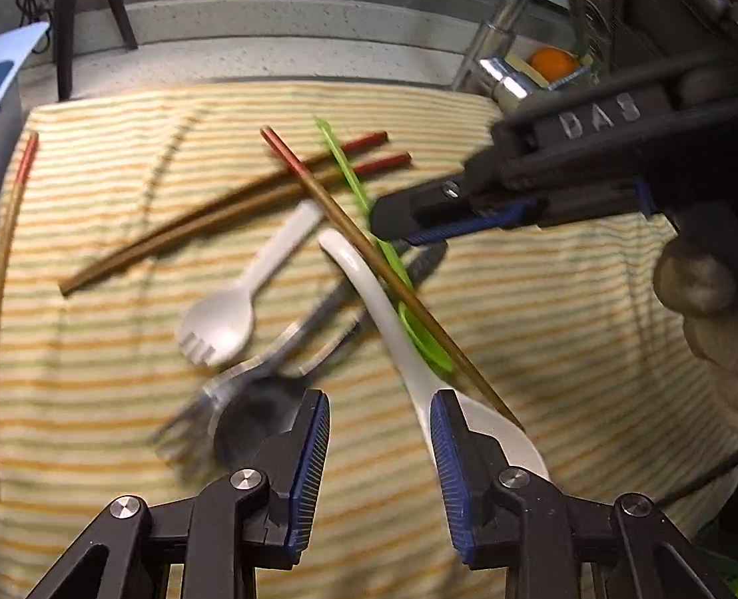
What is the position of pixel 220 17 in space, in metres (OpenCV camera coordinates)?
(-0.158, -0.294, 0.335)

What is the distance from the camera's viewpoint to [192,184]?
0.21 m

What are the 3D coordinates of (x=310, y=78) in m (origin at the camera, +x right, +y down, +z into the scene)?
(-0.056, -0.209, 0.346)

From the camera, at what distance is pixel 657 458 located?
0.20 meters

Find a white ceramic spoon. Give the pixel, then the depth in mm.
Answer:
(388,312), 187 mm

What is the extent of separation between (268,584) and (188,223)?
17.1 cm

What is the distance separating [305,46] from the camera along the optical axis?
1.245ft

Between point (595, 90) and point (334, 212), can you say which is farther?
point (334, 212)

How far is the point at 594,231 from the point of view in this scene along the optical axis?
0.906 ft

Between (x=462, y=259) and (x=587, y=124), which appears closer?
(x=587, y=124)

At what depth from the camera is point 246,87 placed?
25.9 cm

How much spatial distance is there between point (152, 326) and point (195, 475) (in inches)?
2.73

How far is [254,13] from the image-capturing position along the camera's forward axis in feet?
1.13

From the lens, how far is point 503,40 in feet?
1.00

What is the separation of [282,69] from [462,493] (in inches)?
15.47

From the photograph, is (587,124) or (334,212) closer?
(587,124)

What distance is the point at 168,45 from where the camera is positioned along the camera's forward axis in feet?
1.09

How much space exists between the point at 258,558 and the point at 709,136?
0.14 m
